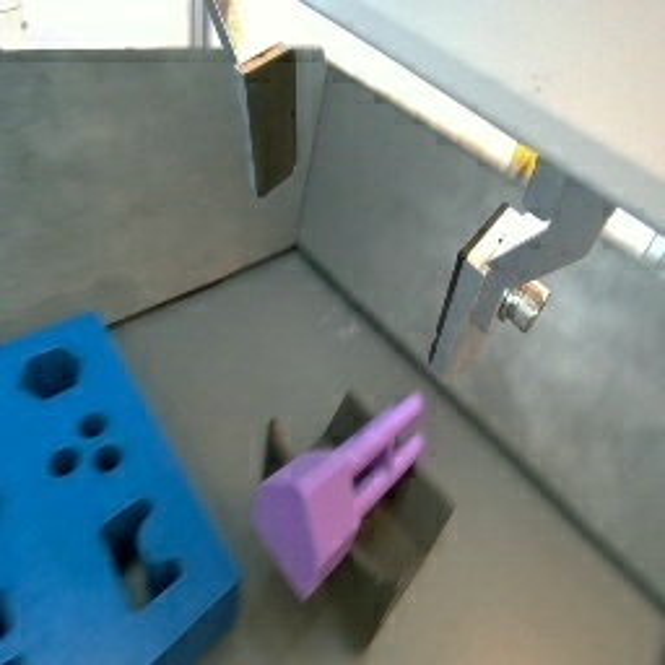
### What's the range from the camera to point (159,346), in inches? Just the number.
16.4

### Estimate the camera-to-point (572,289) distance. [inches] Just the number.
16.9

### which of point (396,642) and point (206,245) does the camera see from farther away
point (206,245)

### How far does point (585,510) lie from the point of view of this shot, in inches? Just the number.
15.2

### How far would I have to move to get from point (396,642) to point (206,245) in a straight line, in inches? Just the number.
14.3

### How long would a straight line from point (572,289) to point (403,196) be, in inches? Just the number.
8.3

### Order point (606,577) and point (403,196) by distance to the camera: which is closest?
point (606,577)

